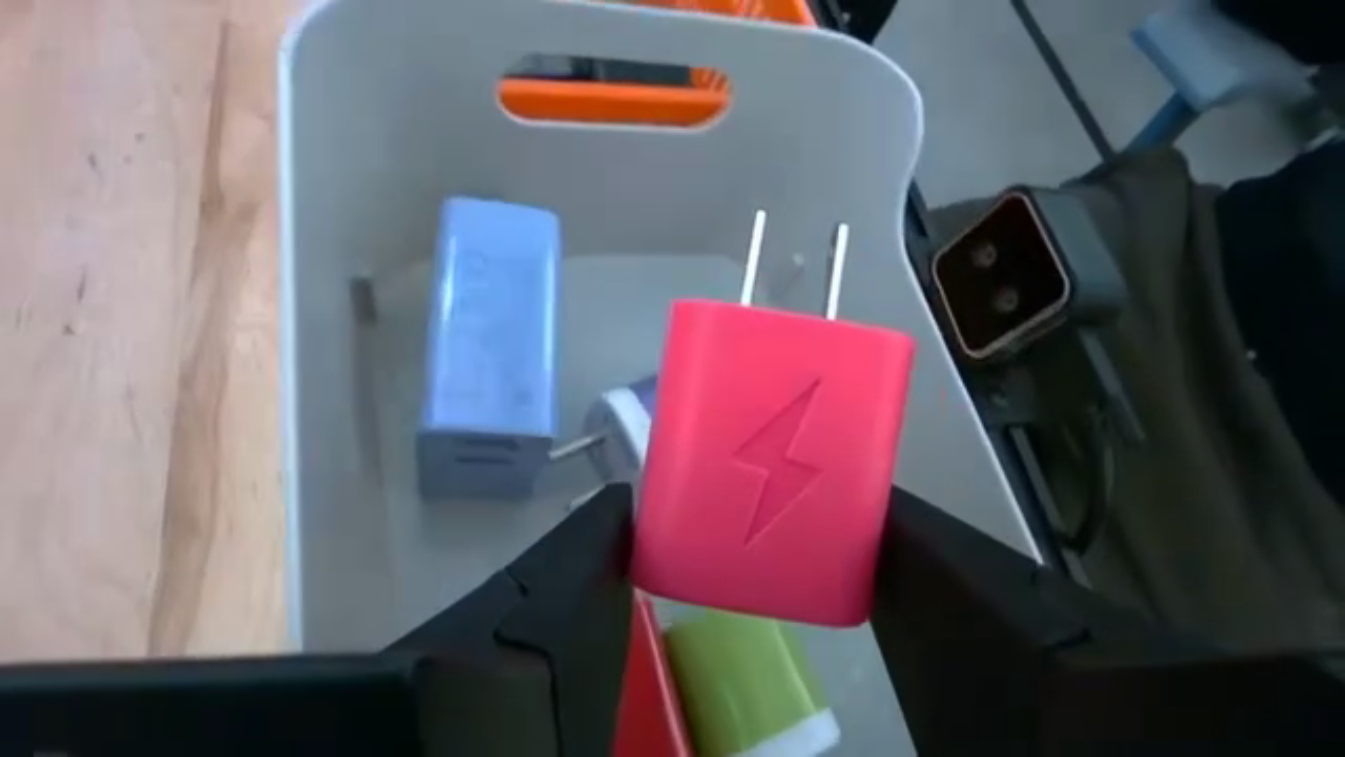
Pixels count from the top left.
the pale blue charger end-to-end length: 7 cm
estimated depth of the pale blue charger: 14 cm
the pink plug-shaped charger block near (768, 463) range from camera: 9 cm
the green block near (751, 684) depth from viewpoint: 14 cm
